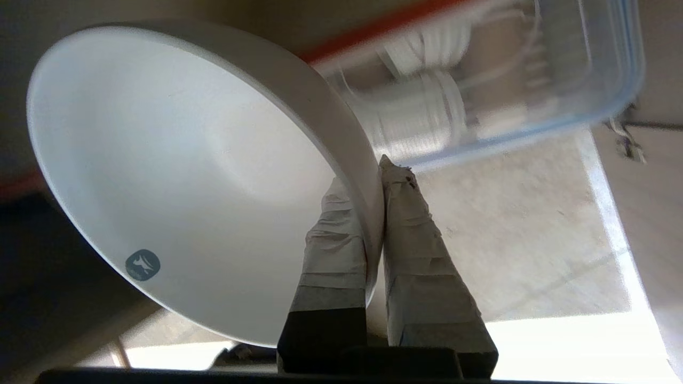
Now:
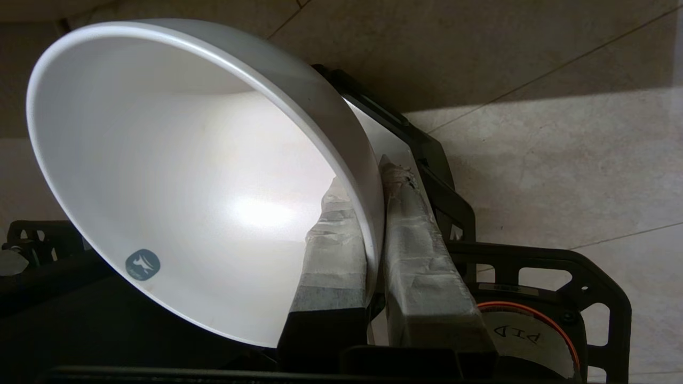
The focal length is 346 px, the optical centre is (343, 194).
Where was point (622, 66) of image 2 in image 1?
[587, 294]
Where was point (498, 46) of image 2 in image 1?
[475, 277]
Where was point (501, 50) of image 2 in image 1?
[478, 280]
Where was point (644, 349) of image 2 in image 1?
out of view
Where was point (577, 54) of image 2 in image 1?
[545, 284]
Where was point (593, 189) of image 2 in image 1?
out of view
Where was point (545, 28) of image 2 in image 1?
[511, 264]
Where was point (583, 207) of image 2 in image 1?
out of view
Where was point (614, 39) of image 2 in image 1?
[572, 273]
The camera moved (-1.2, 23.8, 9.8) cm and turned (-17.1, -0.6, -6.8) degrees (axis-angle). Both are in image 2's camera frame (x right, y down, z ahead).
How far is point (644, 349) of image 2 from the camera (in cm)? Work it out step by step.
Same point in image 1: out of view, so can't triangulate
Estimated depth ≈ 70.0 cm
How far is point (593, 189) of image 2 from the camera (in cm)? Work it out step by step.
Same point in image 1: out of view, so can't triangulate
Estimated depth ≈ 60.5 cm
